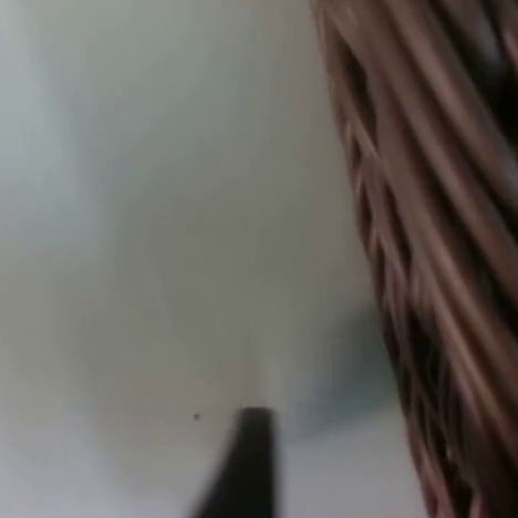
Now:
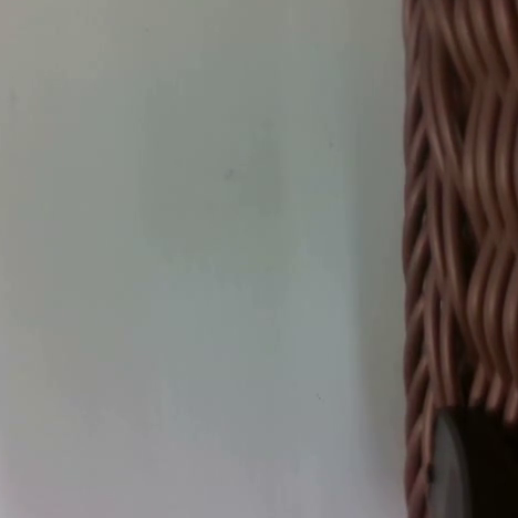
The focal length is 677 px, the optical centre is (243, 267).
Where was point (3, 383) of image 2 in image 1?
out of view
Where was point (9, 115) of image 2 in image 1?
out of view
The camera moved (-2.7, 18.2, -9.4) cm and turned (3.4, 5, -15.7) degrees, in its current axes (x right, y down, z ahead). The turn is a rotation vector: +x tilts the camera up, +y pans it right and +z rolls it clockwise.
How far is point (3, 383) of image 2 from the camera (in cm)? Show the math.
Match in image 1: out of view, so can't triangulate
Depth by eye ≈ 21.7 cm
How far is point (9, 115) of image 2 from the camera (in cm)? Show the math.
Match in image 1: out of view, so can't triangulate
Depth by eye ≈ 20.6 cm
